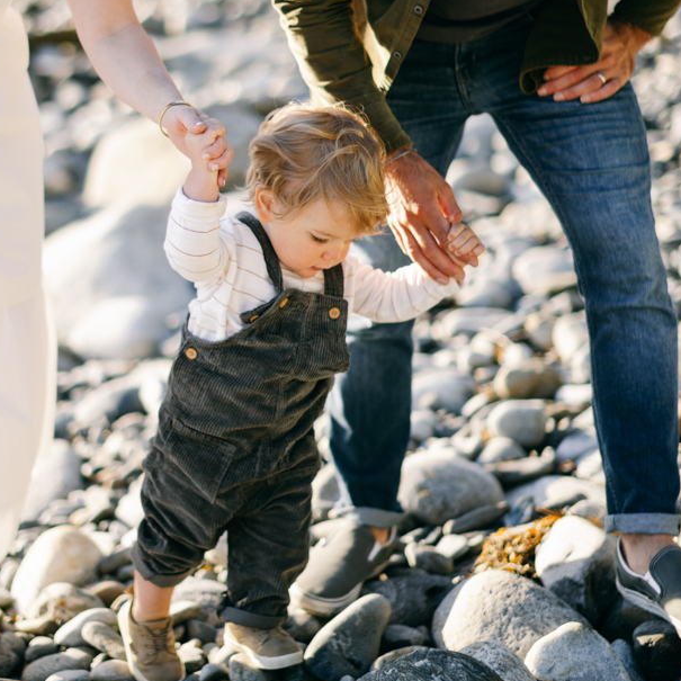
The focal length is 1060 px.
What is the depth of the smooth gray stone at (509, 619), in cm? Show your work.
Endpoints: (439, 604), (587, 623)
True size: about 35.8 cm
Size in the image = sqrt((587 - 439)^2 + (623 - 604)^2) = 149 px
Distance = focal length * true size / size in the image = 1060 * 35.8 / 149 = 254.7 cm
